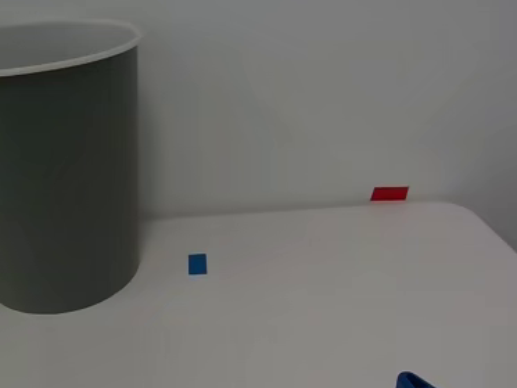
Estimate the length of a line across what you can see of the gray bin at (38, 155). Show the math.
Physical size ≈ 27.5 cm
Edges: (11, 26), (20, 309)
Size in the image = sqrt((20 - 11)^2 + (309 - 26)^2) = 283 px
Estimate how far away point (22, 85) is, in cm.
37.5
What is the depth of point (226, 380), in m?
0.426
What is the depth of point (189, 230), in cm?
62.8
